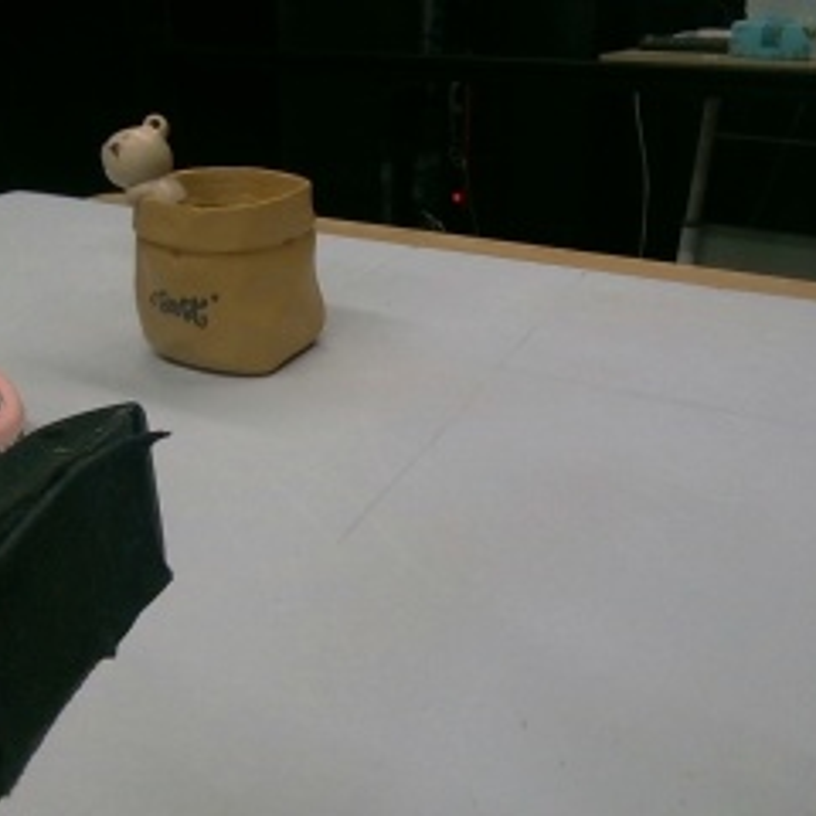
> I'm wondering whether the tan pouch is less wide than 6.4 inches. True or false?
true
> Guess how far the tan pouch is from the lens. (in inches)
about 12.0 inches
